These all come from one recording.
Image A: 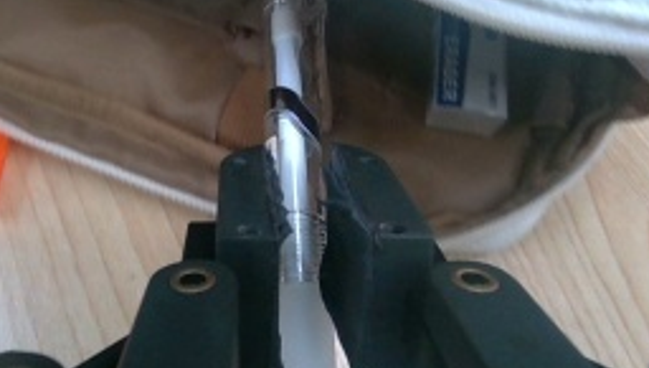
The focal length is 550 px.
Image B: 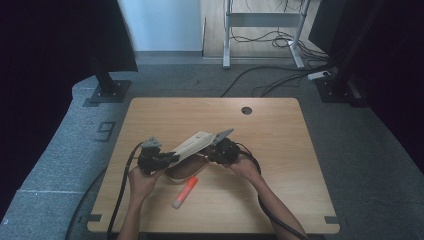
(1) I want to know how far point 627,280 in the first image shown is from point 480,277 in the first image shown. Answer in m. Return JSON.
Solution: {"estimate_m": 0.094}
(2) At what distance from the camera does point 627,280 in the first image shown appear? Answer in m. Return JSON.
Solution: {"estimate_m": 0.149}
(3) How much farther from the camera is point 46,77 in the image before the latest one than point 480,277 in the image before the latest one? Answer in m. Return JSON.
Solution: {"estimate_m": 0.069}
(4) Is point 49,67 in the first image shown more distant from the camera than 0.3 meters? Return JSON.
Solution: {"estimate": false}
